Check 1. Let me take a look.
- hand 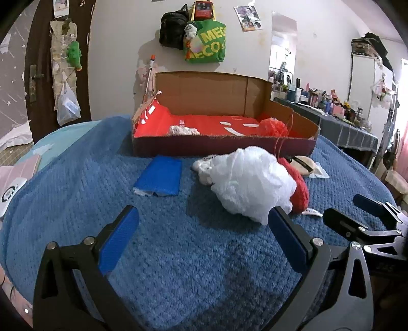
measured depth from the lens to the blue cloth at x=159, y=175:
0.196 m.
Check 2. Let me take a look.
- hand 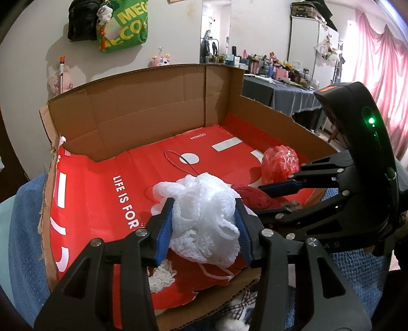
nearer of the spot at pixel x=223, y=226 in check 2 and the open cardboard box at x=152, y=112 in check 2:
The spot at pixel x=223, y=226 in check 2.
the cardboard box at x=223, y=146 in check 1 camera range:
0.248 m.
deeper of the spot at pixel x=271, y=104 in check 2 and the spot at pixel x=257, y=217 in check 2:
The spot at pixel x=271, y=104 in check 2.
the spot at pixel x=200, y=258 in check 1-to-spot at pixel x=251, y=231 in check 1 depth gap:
0.026 m.
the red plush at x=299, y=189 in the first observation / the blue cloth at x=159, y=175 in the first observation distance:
0.168 m.
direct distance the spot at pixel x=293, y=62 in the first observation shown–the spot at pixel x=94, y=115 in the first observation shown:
2.092 m.
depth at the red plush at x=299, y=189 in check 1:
0.145 m.
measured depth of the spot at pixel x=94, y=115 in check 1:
1.294 m.
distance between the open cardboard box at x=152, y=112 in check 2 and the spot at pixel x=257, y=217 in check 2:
0.236 m.
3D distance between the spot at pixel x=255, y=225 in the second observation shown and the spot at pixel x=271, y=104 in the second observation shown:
0.896 m.
